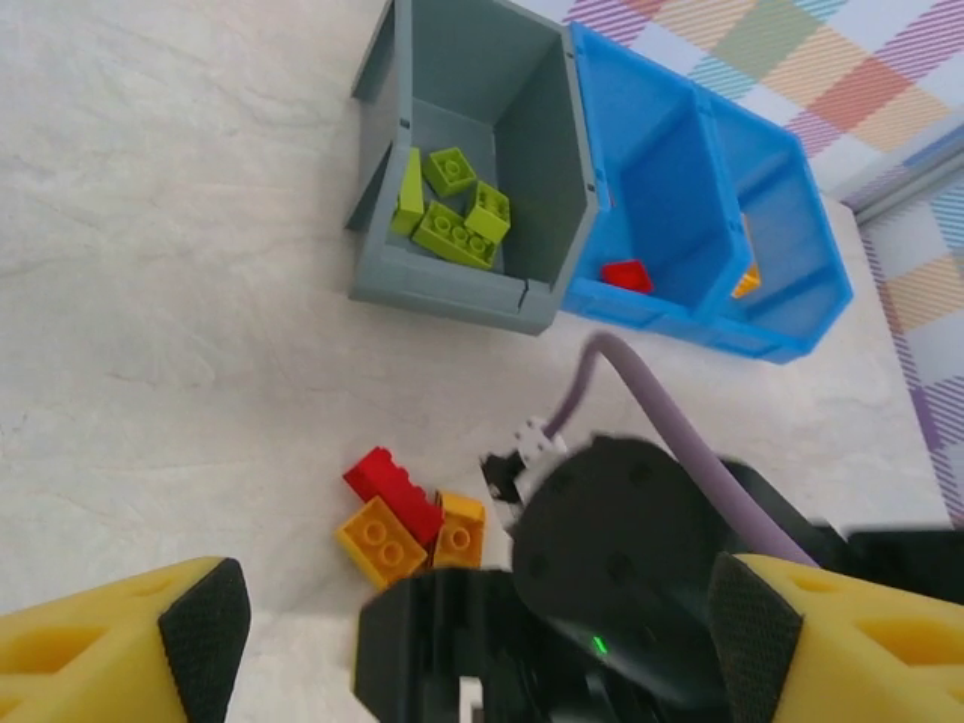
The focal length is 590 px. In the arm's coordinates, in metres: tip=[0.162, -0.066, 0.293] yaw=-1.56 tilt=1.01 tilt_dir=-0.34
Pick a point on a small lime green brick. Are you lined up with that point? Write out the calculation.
Small lime green brick: at (443, 234)
Spot straight below the gripper: (222, 639)
Offset right in the picture ≈ 0.109 m
Offset up in the picture ≈ 0.288 m
Picture right, in the arm's axes = (cos(yaw), sin(yaw)) = (cos(-1.56), sin(-1.56)) = (0.011, -1.000)
Picture up, in the arm's axes = (-sin(yaw), cos(yaw)) = (1.000, 0.011)
Move = offset right * picture right + offset up * picture up = 0.109 * (0.011, -1.000) + 0.288 * (1.000, 0.011) = (0.289, -0.106) m
Goal = tip + move = (0.162, -0.066) + (0.289, -0.106) = (0.451, -0.172) m
Length of the move = sqrt(0.289^2 + (-0.106)^2) = 0.308 m
Lined up (within 0.02 m)? 0.308 >= 0.02, so no
